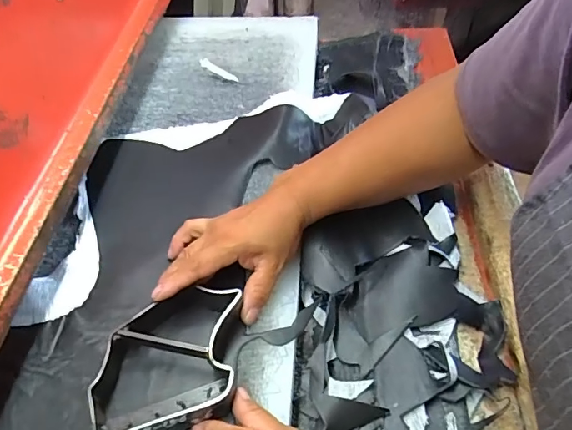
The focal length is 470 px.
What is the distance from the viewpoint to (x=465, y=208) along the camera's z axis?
51.7 cm

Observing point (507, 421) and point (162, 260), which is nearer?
point (507, 421)

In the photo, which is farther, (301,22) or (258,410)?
(301,22)

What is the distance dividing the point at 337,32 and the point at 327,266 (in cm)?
186.7

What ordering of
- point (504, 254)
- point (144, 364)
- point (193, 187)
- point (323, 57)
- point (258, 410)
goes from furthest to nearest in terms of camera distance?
1. point (323, 57)
2. point (193, 187)
3. point (504, 254)
4. point (144, 364)
5. point (258, 410)

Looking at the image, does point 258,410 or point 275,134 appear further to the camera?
point 275,134

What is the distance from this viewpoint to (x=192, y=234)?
46.1 centimetres

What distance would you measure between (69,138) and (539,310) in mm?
449

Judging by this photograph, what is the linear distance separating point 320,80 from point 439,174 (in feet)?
1.084

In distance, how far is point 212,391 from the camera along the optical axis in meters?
0.361

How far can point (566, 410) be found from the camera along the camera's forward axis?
0.761 feet

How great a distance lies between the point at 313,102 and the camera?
2.041ft

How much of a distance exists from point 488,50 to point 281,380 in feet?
1.028

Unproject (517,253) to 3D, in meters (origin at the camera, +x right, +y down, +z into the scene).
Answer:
(0.140, 0.023, 0.285)

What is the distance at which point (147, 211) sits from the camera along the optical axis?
519mm

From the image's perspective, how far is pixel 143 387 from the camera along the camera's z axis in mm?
389

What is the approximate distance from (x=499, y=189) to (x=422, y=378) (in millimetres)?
217

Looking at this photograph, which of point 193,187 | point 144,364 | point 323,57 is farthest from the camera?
point 323,57

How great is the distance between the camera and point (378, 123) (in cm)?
45.2

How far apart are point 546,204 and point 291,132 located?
346 millimetres

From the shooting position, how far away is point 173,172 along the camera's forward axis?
1.825 ft

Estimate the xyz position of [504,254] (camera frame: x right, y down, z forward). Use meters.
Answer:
(0.204, 0.037, 0.440)

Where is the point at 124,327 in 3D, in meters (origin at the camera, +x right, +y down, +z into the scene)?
(-0.133, 0.093, 0.381)
